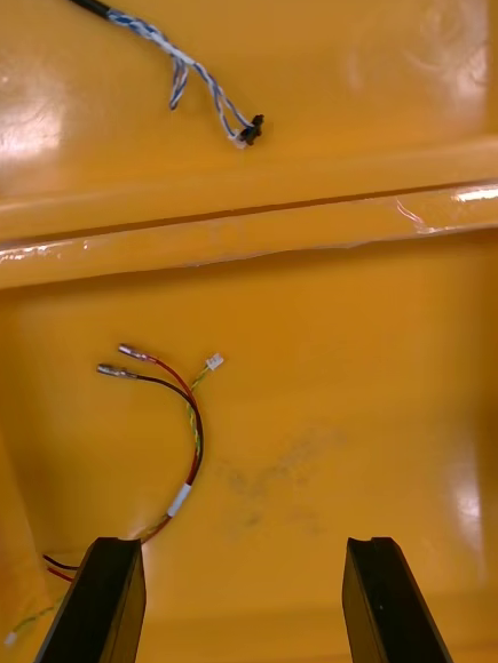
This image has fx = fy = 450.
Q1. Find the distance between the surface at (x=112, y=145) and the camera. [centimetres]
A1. 22.0 centimeters

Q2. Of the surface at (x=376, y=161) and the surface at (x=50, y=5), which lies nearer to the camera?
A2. the surface at (x=376, y=161)

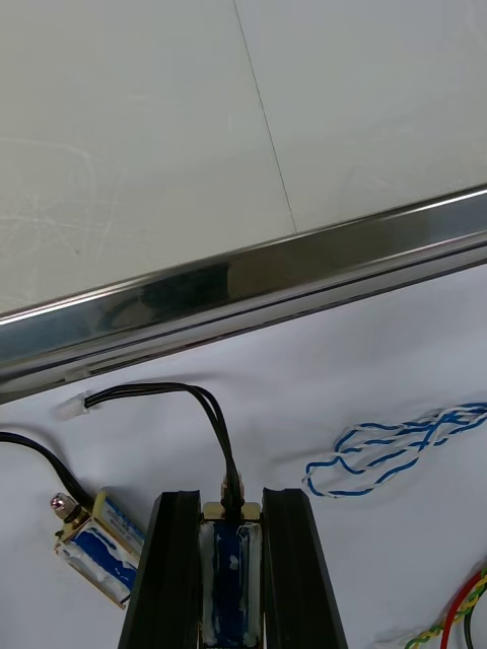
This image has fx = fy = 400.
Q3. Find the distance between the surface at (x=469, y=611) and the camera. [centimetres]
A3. 14.8 centimeters

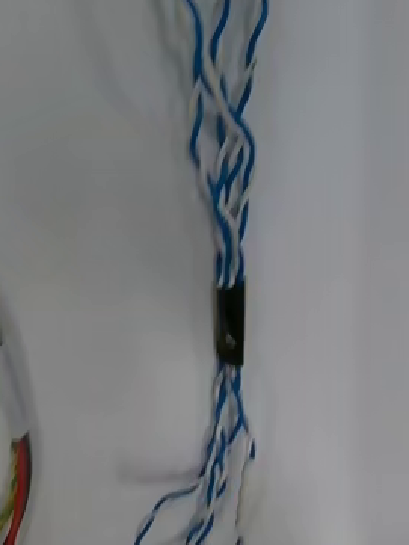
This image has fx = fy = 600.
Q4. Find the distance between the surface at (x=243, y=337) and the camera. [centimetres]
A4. 13.2 centimeters

